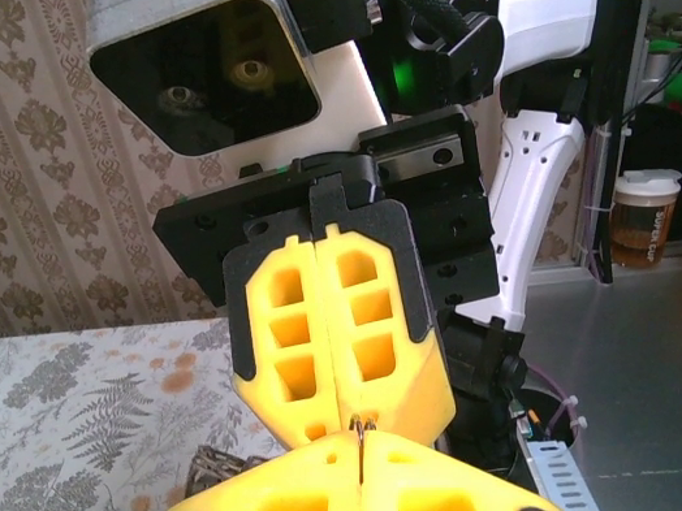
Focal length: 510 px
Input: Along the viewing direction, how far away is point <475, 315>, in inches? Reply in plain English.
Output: Point <475, 315> appears at a camera distance of 17.7 in.
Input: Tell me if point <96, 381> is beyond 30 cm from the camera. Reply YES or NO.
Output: YES.
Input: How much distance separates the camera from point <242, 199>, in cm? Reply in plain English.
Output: The distance between the lens and point <242, 199> is 15.0 cm.
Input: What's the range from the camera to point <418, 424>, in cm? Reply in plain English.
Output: In this image, the depth of point <418, 424> is roughly 11.6 cm.
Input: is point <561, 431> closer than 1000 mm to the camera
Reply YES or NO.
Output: YES.
